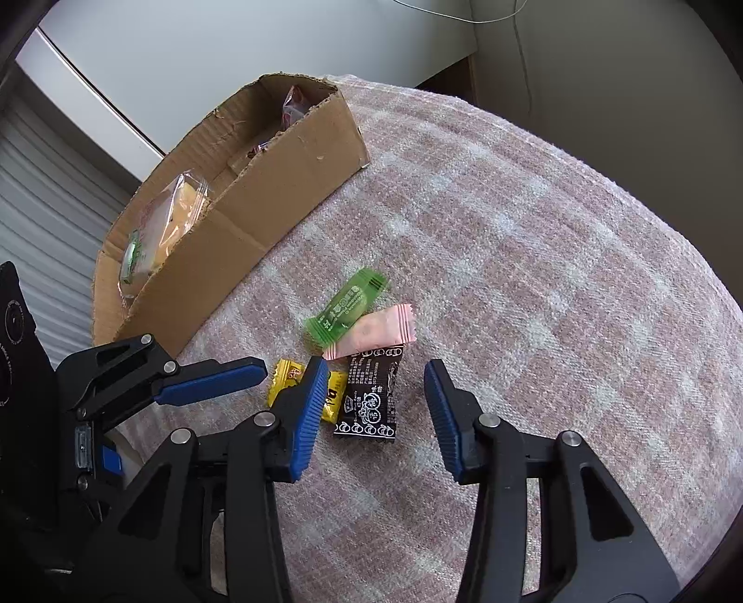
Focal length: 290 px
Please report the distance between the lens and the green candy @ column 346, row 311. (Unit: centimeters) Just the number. 14.6
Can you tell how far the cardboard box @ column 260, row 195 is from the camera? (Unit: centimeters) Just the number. 15.1
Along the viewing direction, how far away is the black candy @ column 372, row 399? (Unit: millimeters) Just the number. 122
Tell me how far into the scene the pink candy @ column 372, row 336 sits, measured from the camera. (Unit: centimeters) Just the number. 13.8
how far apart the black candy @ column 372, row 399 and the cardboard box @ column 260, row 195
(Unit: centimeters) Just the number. 12.6
